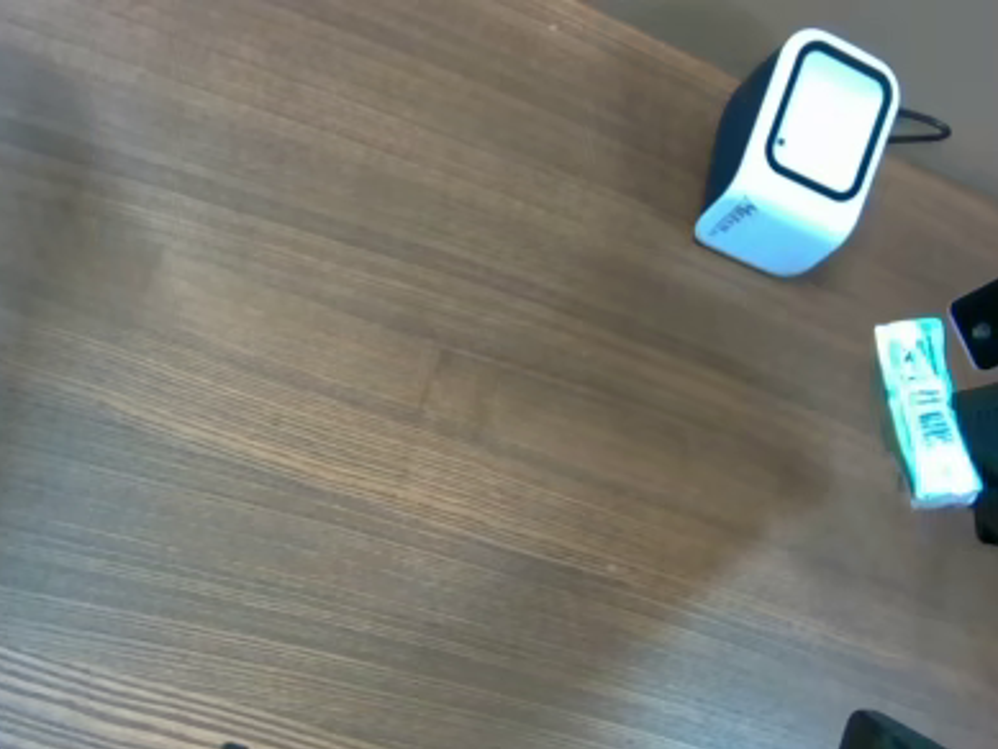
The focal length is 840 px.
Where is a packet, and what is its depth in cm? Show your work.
Position in the image: (922, 409)
Edges: (903, 321), (946, 506)
Size in pixels = sqrt((946 - 903)^2 + (506 - 321)^2) = 190 px
True size ≈ 8.0 cm
Distance from the camera = focal length * true size / size in pixels = 840 * 8.0 / 190 = 35.4 cm
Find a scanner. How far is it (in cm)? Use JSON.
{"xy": [799, 155], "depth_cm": 50.4}
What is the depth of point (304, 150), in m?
0.485
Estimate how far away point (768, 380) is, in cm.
54.9
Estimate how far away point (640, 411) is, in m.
0.516
